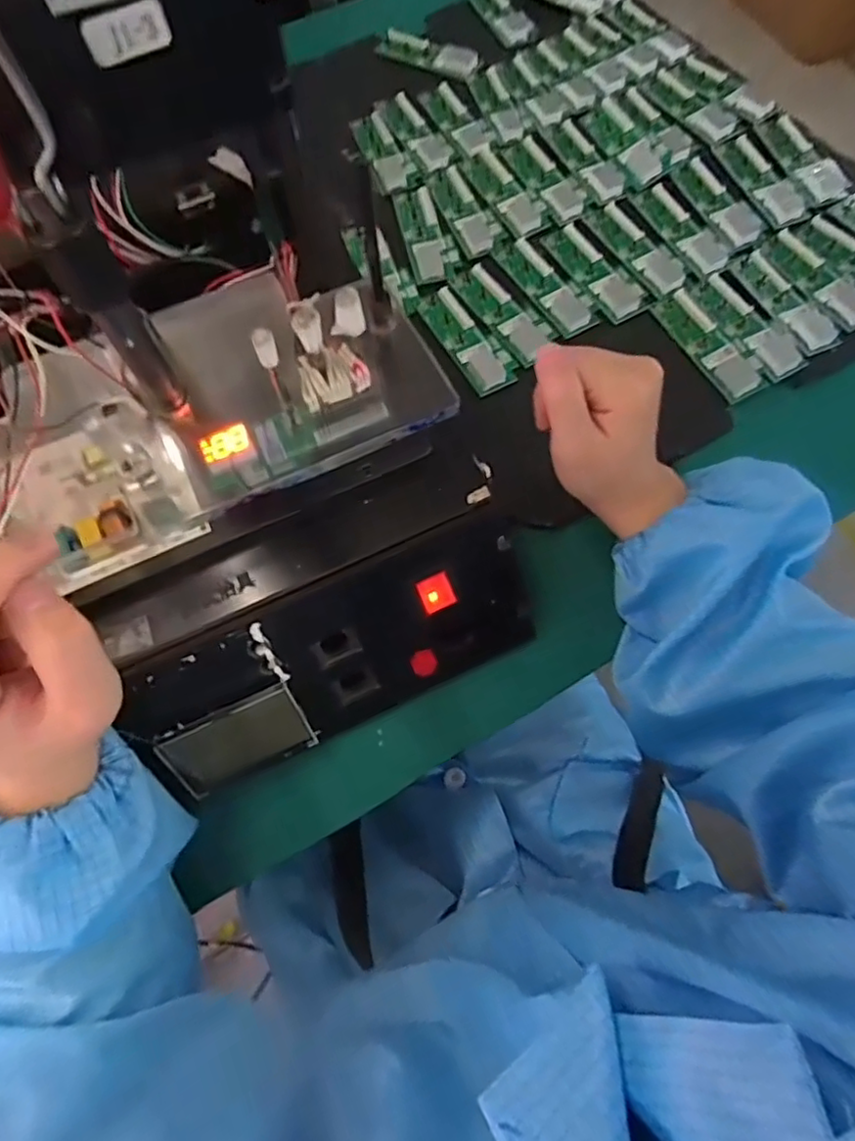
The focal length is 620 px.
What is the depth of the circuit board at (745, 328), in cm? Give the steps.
Edge pixels: (707, 277), (796, 372)
Physical span ≈ 9.6 cm
Apparent span = sqrt((796 - 707)^2 + (372 - 277)^2) = 130 px
Depth = focal length * physical span / apparent span = 620 * 9.6 / 130 = 45.8 cm
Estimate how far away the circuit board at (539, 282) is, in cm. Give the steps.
Edge pixels: (506, 242), (585, 331)
Physical span ≈ 9.2 cm
Apparent span = sqrt((585 - 506)^2 + (331 - 242)^2) = 119 px
Depth = focal length * physical span / apparent span = 620 * 9.2 / 119 = 47.9 cm
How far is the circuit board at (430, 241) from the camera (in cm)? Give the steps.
Edge pixels: (409, 190), (443, 281)
Physical span ≈ 7.9 cm
Apparent span = sqrt((443 - 409)^2 + (281 - 190)^2) = 97 px
Depth = focal length * physical span / apparent span = 620 * 7.9 / 97 = 50.5 cm
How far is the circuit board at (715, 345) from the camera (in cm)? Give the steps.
Edge pixels: (665, 296), (751, 393)
Physical span ≈ 9.5 cm
Apparent span = sqrt((751 - 665)^2 + (393 - 296)^2) = 130 px
Depth = focal length * physical span / apparent span = 620 * 9.5 / 130 = 45.3 cm
